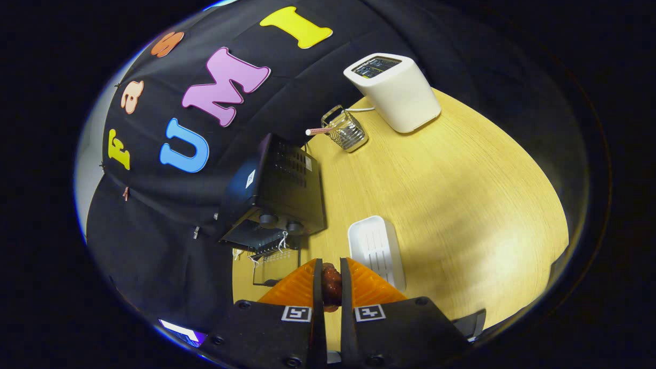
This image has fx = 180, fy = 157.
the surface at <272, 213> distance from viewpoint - 0.309 m
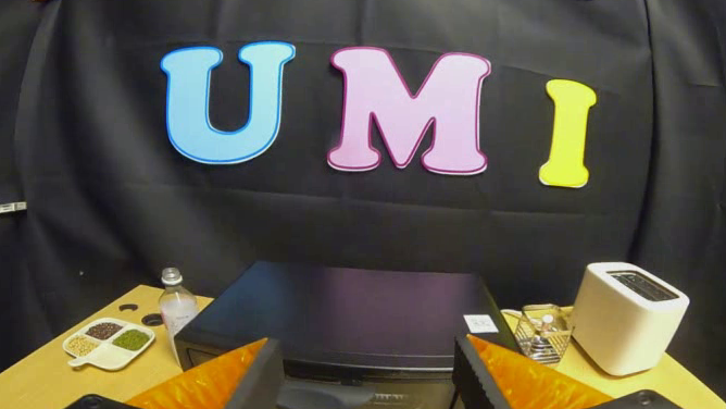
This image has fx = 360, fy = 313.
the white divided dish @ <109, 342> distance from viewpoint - 0.439 m
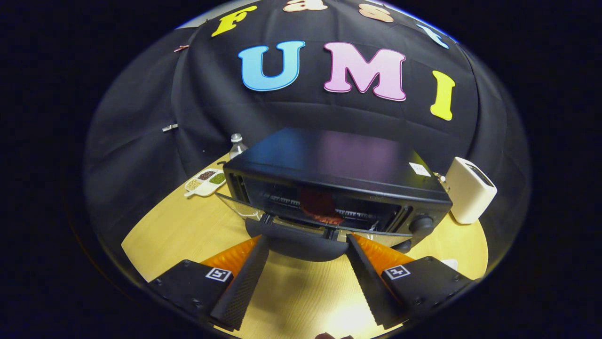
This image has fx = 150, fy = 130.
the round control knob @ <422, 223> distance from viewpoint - 0.155 m
